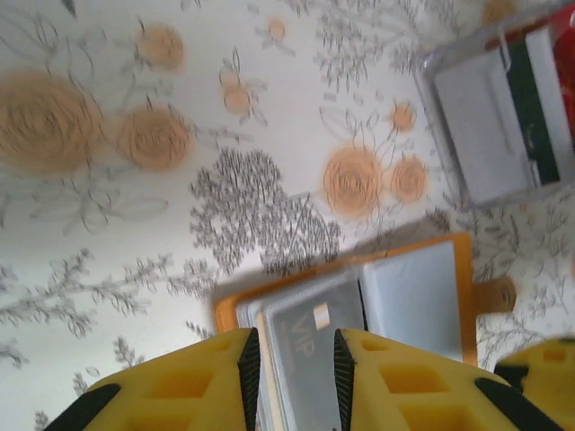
length of the credit cards at (532, 112):
8.4 cm
depth at the grey stand at (476, 135):
21.2 cm
